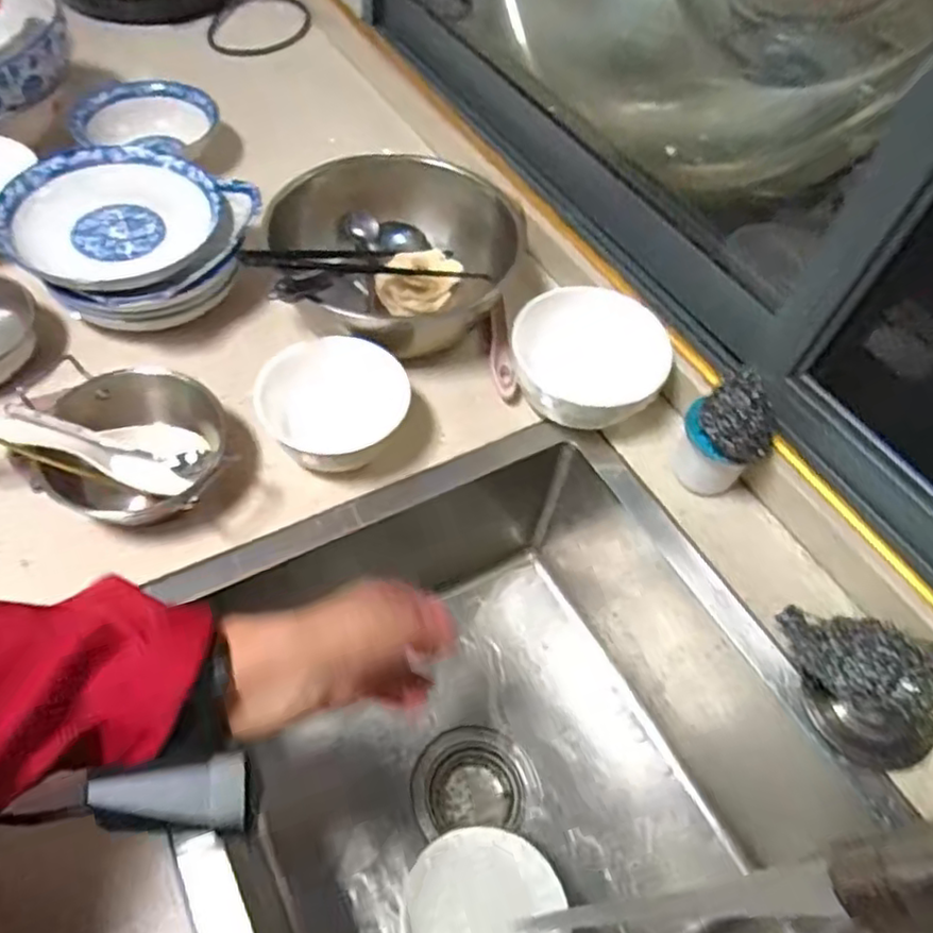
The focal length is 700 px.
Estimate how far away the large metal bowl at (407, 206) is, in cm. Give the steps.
Opposite edges: (265, 239), (527, 239)
Real span ≈ 24.2 cm
Span in the image = 527 − 265 = 262 px
Depth = focal length × real span / span in the image = 700 × 24.2 / 262 = 64.7 cm
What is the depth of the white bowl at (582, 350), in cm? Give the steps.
Opposite edges: (512, 358), (674, 358)
Real span ≈ 13.6 cm
Span in the image = 674 − 512 = 162 px
Depth = focal length × real span / span in the image = 700 × 13.6 / 162 = 58.8 cm
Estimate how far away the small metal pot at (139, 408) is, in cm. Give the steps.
Opposite edges: (30, 467), (223, 467)
Real span ≈ 14.7 cm
Span in the image = 223 − 30 = 193 px
Depth = focal length × real span / span in the image = 700 × 14.7 / 193 = 53.3 cm
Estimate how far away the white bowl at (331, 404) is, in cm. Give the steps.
Opposite edges: (251, 400), (412, 400)
Real span ≈ 12.9 cm
Span in the image = 412 − 251 = 161 px
Depth = focal length × real span / span in the image = 700 × 12.9 / 161 = 56.1 cm
